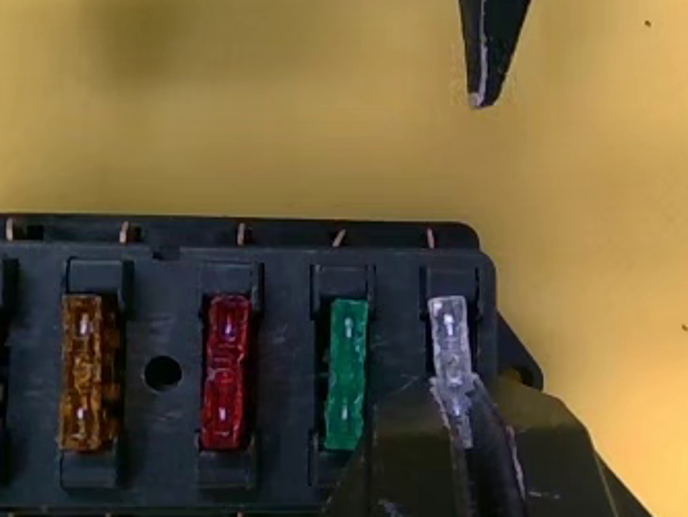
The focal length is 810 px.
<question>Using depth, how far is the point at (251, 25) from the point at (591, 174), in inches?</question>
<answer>approx 2.5 inches</answer>
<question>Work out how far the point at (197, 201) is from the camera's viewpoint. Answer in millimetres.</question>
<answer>Looks like 140 millimetres.</answer>
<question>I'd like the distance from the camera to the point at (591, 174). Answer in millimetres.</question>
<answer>Roughly 135 millimetres.</answer>
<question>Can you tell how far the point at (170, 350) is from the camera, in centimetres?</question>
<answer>Somewhere near 11.2 centimetres.</answer>
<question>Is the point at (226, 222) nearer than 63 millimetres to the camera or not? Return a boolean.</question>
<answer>False</answer>
